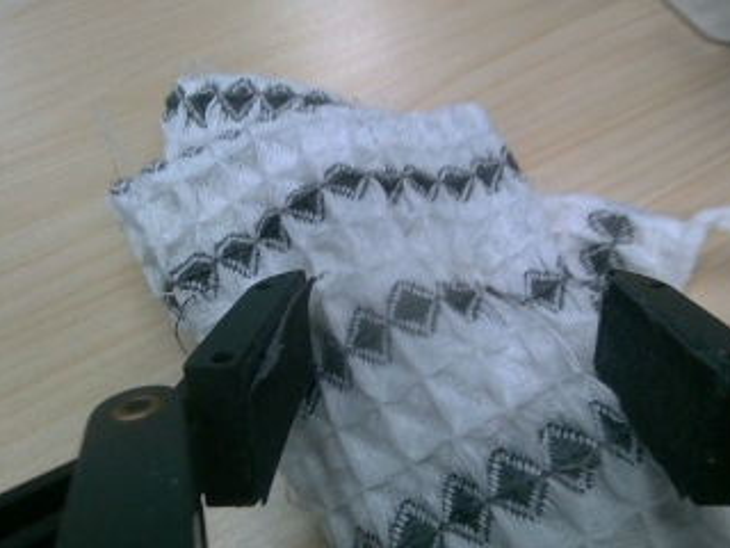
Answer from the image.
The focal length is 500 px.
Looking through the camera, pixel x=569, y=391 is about 8.8 centimeters away.
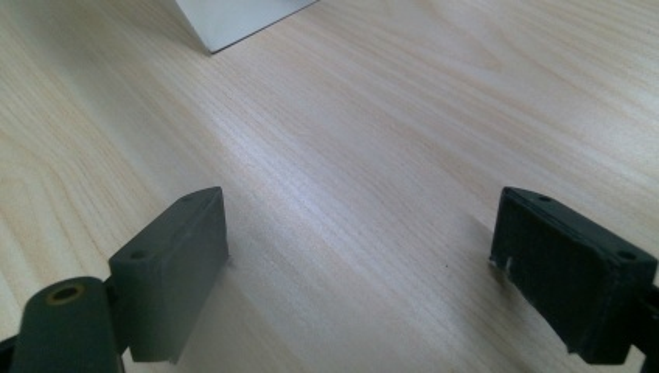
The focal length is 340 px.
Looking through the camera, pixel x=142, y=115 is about 13.0 centimeters away.
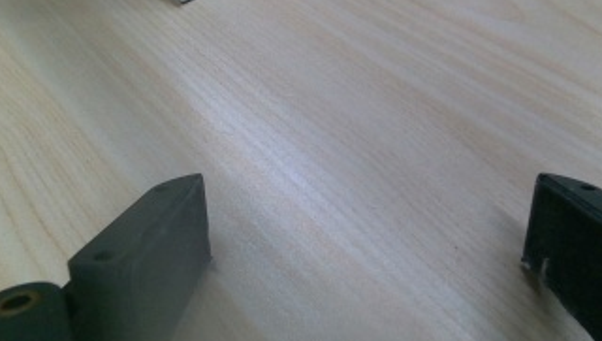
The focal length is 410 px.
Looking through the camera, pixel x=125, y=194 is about 11.6 centimeters away.
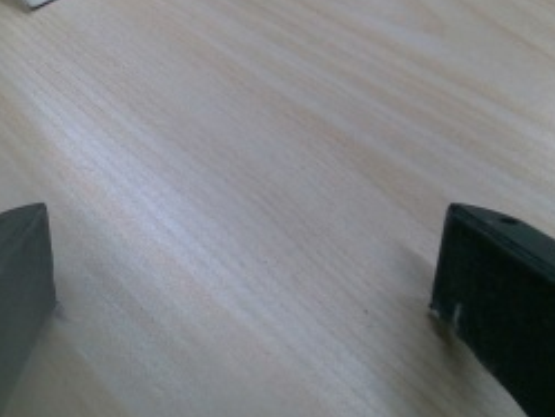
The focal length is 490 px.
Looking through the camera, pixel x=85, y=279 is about 10.0 centimeters away.
